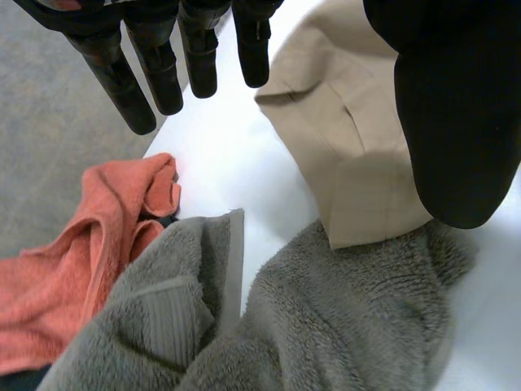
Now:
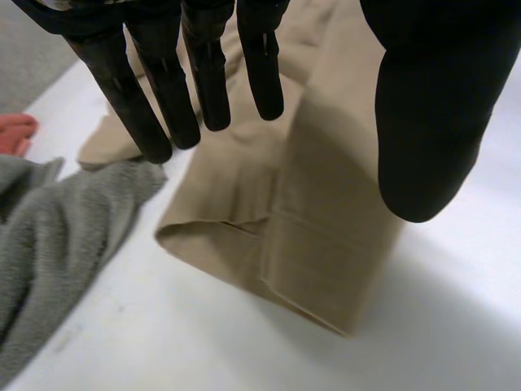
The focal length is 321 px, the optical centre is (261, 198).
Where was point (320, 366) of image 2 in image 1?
out of view
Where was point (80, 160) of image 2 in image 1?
[334, 240]
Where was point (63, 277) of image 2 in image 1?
out of view
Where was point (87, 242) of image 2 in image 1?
[404, 379]
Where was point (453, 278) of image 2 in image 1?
out of view
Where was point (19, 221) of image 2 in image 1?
[293, 354]
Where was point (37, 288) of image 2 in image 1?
out of view
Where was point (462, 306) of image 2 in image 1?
out of view
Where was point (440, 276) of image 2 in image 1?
out of view
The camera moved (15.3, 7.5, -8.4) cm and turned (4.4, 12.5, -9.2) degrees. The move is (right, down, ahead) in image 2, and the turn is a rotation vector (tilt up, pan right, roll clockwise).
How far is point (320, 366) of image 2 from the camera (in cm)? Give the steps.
Same point in image 1: out of view, so can't triangulate
Depth ~ 14.9 cm
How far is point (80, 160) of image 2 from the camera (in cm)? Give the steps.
Same point in image 1: (334, 240)
Lens distortion: small
Corrected for the turn = (334, 240) rotated by (-4.4, -12.5, 9.2) degrees = (254, 270)
Parallax in x = 254 - 80 = 174 px
Pixels from centre = 254 - 261 = -7 px
Depth = (focal length * move right - pixels from centre * move ahead) / parallax = (321 * 15.3 - (-7) * (-8.4)) / 174 = (4911.3 - 58.8) / 174 = 4852.5 / 174 = 27.9 cm
